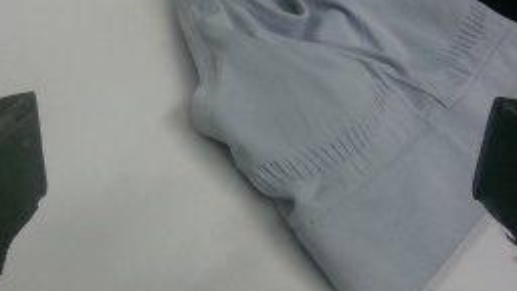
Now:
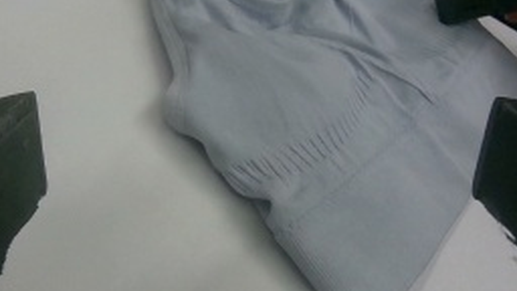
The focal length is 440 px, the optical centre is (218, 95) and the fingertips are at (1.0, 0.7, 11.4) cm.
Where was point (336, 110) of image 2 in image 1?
[356, 114]
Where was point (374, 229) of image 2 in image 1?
[391, 229]
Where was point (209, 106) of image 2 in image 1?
[234, 109]
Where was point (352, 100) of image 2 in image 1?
[372, 105]
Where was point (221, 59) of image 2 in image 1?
[245, 65]
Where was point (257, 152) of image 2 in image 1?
[280, 154]
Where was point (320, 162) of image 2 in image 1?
[340, 164]
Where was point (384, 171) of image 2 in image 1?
[403, 173]
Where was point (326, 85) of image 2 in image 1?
[344, 94]
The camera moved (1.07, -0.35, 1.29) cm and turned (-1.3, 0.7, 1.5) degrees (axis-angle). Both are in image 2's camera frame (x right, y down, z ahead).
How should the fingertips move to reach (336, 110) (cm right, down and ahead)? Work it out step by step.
Match in image 1: (356, 114)
Lens distortion: small, but the shift is too small to rely on once the turn is undone
Depth ≈ 27.5 cm
Right of the camera = (x - centre x) · depth / focal length = (336 - 218) · 27.5 / 440 = 7.4 cm
Down from the camera = (y - centre y) · depth / focal length = (110 - 95) · 27.5 / 440 = 0.9 cm
From the fingertips = (right, down, depth) - fingertips = (7.4, 0.9, 27.5) - (1.0, 0.7, 11.4) = (6.4, 0.2, 16.1) cm
Between the fingers? no
